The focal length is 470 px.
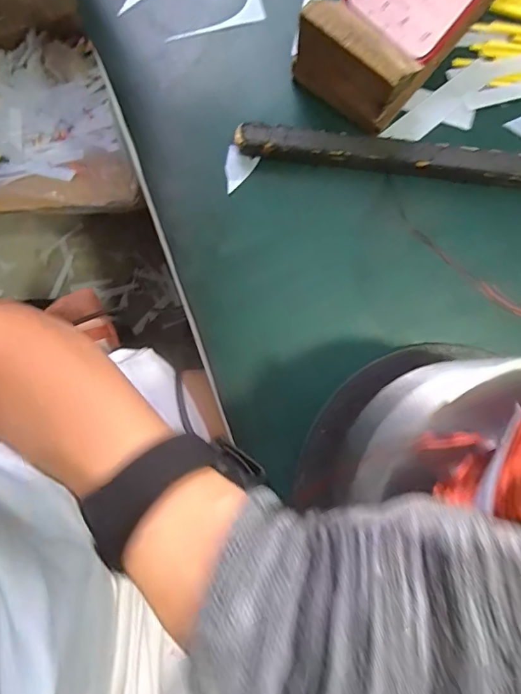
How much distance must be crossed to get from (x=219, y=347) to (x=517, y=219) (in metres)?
0.230

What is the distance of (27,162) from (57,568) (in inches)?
26.18

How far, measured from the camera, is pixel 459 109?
1.094ft

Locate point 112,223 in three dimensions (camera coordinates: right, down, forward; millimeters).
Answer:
(-329, -284, 1021)

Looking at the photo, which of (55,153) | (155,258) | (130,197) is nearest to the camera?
(130,197)

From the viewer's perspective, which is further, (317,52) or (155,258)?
(155,258)

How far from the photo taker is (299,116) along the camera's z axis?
0.345 meters

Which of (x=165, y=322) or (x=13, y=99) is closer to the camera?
(x=13, y=99)

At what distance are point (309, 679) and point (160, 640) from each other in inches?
15.24

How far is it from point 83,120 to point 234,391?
2.420 ft

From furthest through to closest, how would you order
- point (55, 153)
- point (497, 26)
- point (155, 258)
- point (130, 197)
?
point (155, 258)
point (55, 153)
point (130, 197)
point (497, 26)

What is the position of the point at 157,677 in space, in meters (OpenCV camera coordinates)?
(-0.089, 0.275, 0.461)

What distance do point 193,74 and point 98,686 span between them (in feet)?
1.527

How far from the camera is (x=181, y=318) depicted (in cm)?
105.4

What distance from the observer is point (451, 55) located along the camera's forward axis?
0.336m

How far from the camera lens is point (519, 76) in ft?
1.100

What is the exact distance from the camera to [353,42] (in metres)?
0.270

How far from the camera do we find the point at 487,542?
123 millimetres

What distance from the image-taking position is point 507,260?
0.320m

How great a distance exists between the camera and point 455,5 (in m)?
0.290

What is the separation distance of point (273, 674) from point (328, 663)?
19mm

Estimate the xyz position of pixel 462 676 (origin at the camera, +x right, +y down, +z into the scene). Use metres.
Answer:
(0.045, 0.070, 0.118)
